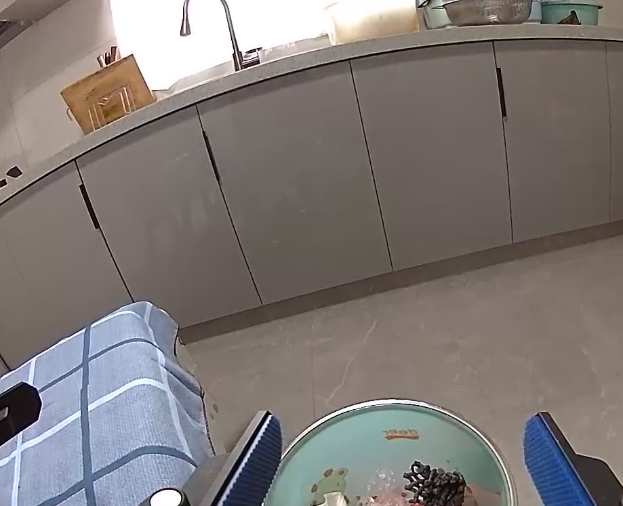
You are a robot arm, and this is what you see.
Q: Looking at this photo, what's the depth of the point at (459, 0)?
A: 1.021 meters
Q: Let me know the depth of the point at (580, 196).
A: 1.152 meters
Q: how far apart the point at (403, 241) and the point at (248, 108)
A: 0.593 meters
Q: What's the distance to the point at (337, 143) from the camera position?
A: 1.114 meters
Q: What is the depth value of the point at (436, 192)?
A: 1.166 meters
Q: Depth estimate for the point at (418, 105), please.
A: 1.066 meters
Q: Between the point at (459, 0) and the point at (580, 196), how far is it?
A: 0.738 meters
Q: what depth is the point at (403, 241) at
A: 1.229 meters
